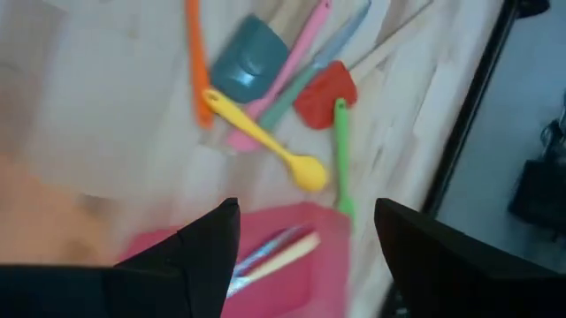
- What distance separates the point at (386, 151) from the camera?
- Around 17.1 in
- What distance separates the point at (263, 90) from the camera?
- Around 12.6 in
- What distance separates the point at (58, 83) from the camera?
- Around 9.6 in
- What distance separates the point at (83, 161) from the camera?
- Around 10.4 in
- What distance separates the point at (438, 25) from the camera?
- Around 16.8 in
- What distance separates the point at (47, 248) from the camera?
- Around 10.4 in
